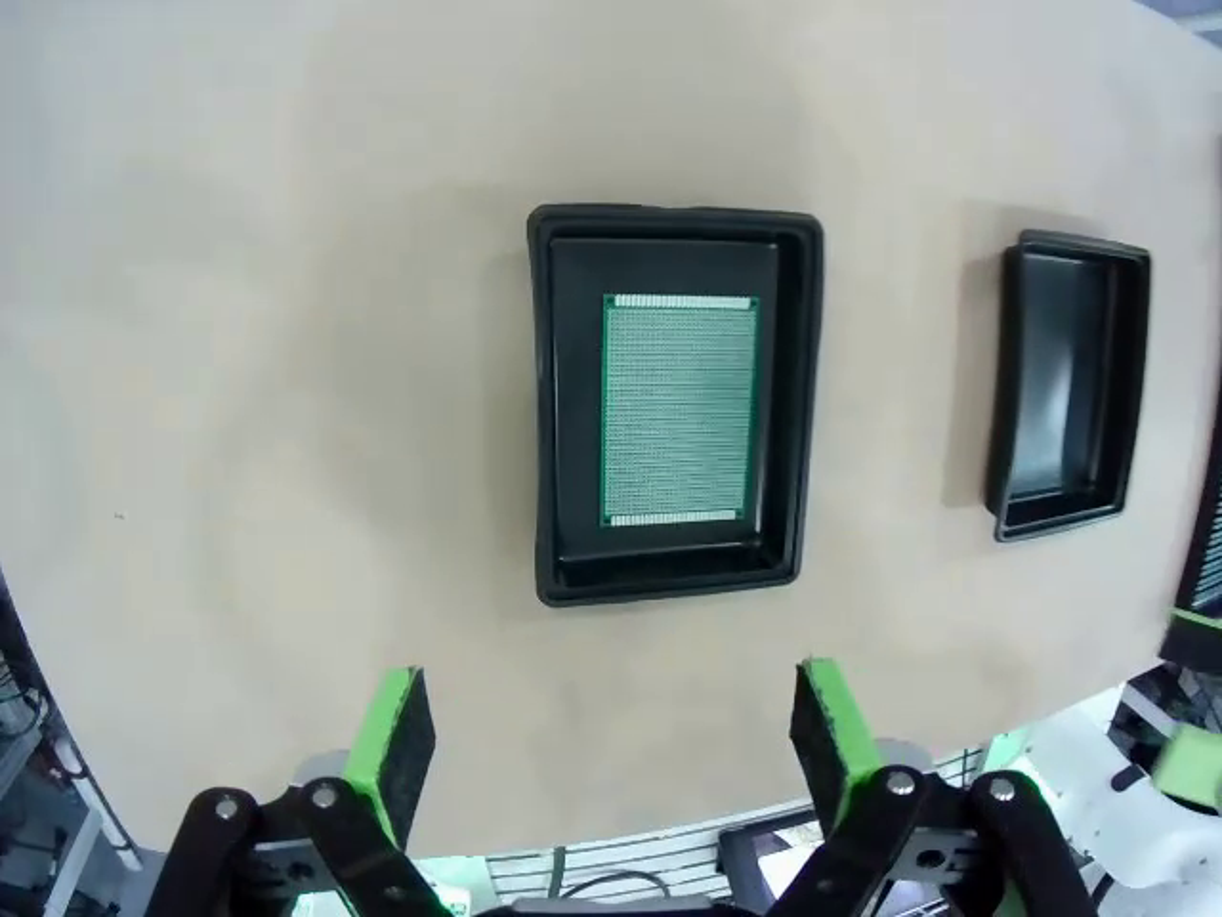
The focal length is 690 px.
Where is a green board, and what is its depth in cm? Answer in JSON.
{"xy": [676, 352], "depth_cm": 33.7}
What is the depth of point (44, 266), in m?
0.260
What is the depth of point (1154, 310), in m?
0.387
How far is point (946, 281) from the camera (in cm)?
35.2
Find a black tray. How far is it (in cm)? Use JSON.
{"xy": [1075, 291], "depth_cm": 36.9}
